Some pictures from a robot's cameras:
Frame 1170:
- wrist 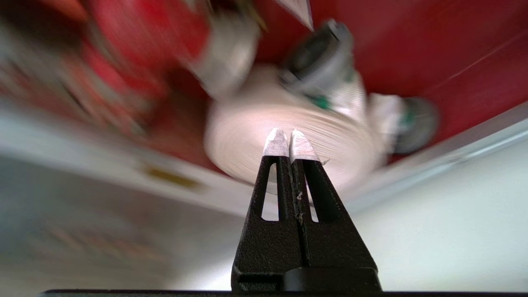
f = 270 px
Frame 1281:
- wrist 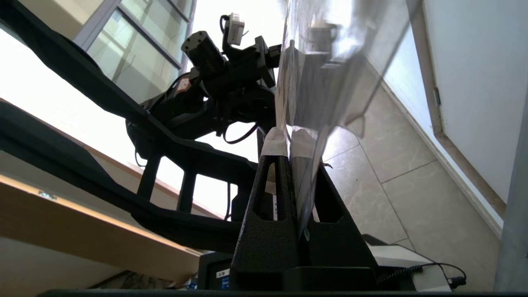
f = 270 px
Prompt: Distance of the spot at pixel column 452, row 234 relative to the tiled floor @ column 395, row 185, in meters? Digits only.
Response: 0.327

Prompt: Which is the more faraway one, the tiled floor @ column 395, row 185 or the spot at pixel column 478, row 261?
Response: tiled floor @ column 395, row 185

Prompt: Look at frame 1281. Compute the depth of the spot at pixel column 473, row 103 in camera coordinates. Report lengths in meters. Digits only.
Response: 0.765

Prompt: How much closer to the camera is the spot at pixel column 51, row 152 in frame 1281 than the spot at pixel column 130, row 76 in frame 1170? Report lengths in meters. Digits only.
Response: 0.151

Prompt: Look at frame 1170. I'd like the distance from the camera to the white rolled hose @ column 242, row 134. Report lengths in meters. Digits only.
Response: 0.373

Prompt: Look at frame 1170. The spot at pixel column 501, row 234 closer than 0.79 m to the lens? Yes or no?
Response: Yes

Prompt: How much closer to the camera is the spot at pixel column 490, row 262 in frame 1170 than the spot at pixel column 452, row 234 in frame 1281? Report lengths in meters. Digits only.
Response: 0.794

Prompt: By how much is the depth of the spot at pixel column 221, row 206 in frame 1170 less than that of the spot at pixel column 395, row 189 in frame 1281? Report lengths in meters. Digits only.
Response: 0.909

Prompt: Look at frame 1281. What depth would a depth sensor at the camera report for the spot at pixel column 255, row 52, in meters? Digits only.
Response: 0.462

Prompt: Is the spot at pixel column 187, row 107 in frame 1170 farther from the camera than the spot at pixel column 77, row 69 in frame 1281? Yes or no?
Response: Yes

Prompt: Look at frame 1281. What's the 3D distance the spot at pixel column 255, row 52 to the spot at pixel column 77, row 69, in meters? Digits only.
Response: 0.311

